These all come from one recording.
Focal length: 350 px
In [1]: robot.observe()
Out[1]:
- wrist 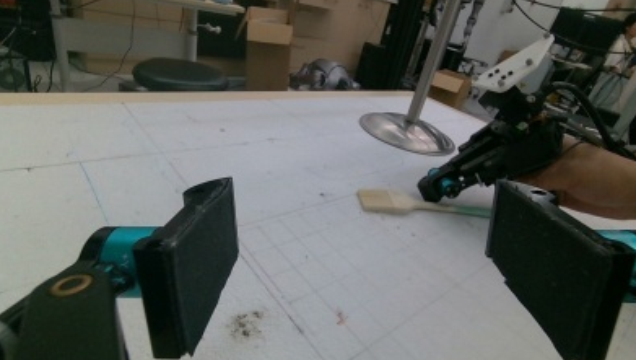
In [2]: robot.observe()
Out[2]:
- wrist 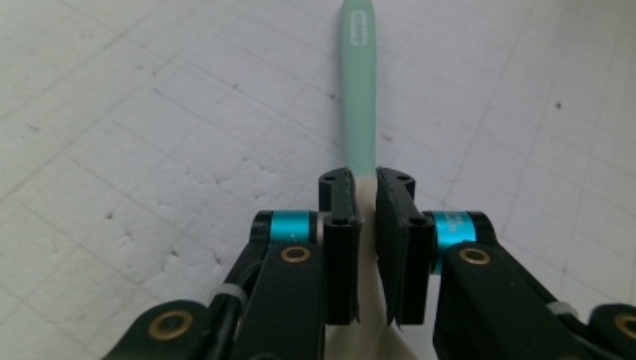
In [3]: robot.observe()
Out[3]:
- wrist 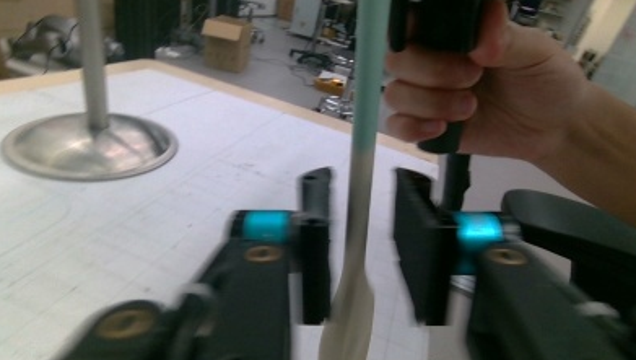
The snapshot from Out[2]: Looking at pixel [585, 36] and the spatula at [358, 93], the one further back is pixel [585, 36].
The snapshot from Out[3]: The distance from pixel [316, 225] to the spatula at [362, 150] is 21 mm.
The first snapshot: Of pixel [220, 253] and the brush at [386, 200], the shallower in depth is pixel [220, 253].
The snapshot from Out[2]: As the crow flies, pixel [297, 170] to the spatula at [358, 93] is 39 mm.
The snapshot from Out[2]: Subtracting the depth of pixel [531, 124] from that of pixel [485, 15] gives 32 mm.
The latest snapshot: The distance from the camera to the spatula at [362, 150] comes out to 85 mm.
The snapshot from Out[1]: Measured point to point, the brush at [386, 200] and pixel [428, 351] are 160 mm apart.
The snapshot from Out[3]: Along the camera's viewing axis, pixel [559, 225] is 308 mm out.
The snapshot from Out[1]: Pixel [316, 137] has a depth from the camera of 447 mm.
